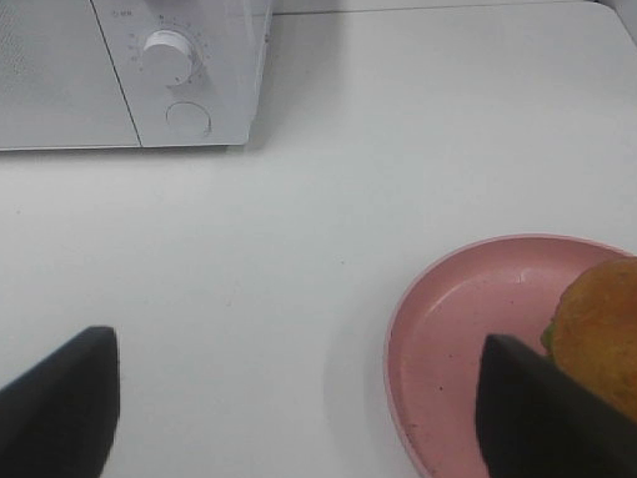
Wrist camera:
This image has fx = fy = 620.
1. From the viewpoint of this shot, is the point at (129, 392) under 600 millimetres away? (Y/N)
Y.
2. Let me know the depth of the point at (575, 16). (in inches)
25.2 inches.
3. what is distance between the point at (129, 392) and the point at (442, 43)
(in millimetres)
448 millimetres.
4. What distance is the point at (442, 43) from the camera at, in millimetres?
624 millimetres.
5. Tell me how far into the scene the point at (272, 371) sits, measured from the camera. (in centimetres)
38.3 centimetres.
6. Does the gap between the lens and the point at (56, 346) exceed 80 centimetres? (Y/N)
N.
